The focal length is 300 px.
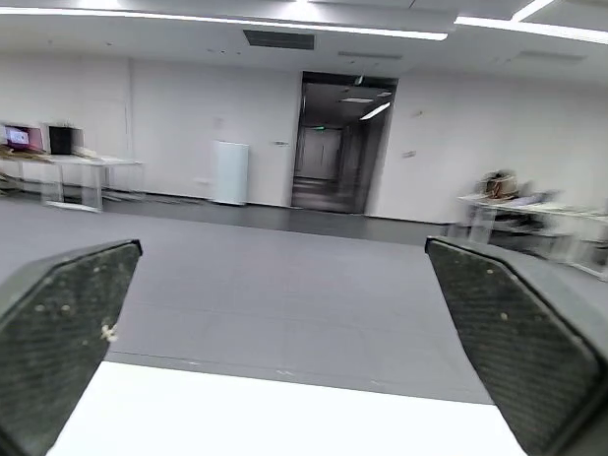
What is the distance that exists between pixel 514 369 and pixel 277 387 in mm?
435

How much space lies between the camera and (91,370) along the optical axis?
2.86 inches

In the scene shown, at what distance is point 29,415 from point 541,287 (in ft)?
0.326

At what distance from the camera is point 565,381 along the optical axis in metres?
0.049

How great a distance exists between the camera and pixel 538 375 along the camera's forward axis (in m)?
0.055

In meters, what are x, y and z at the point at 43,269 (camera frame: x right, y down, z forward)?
(-0.055, 0.009, 0.062)

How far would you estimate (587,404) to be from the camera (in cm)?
4.5

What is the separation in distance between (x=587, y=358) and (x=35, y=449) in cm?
9.7

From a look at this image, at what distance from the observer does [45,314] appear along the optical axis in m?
0.058

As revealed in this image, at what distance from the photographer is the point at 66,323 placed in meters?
0.064

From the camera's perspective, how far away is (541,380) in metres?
0.054

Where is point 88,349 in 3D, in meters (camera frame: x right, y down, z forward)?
(-0.053, 0.030, 0.072)

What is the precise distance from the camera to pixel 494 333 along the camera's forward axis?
0.067m

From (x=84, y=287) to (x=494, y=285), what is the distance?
0.317ft

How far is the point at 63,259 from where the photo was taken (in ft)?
0.222

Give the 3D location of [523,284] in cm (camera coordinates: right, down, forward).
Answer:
(4.5, 1.2, 6.1)
